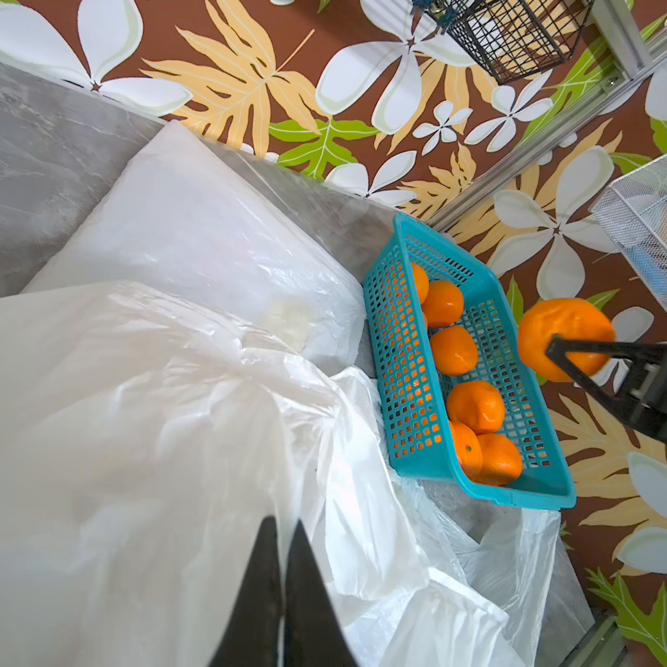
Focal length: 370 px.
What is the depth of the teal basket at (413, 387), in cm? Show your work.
Real size ≈ 31.5 cm
Edges: (394, 228), (492, 502)
Apparent size = √((492 - 394)² + (502 - 228)²) = 291 px
Distance = focal length × real size / apparent size = 370 × 31.5 / 291 = 40.1 cm
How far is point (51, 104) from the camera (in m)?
0.401
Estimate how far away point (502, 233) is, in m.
0.772
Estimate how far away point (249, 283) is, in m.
0.438
